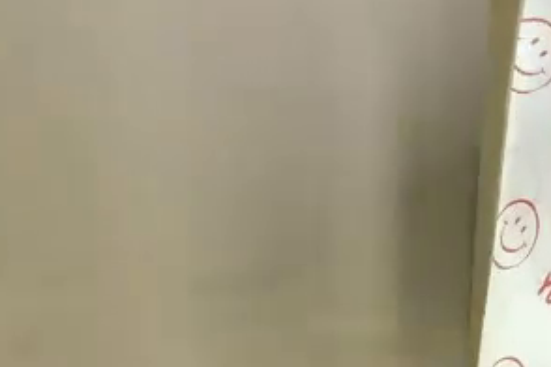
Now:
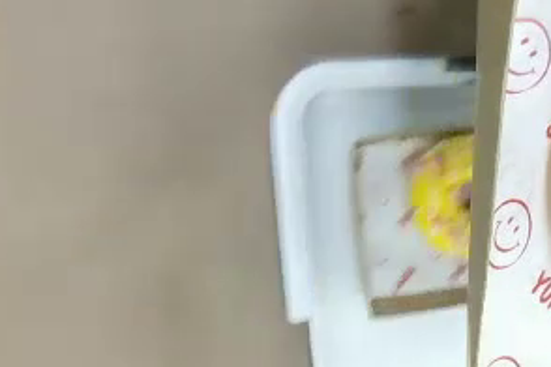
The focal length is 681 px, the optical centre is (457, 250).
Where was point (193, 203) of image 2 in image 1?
out of view
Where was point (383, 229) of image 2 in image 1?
out of view
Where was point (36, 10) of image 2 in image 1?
out of view
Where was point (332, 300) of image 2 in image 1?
out of view
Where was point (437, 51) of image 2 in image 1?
out of view
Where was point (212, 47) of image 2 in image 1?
out of view
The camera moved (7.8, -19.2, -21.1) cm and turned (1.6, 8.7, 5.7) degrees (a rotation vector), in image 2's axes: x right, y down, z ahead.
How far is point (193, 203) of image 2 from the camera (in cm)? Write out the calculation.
In image 1: out of view, so can't triangulate
Depth ~ 46.5 cm
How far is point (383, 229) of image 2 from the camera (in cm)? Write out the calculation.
In image 1: out of view, so can't triangulate
Depth ~ 51.2 cm
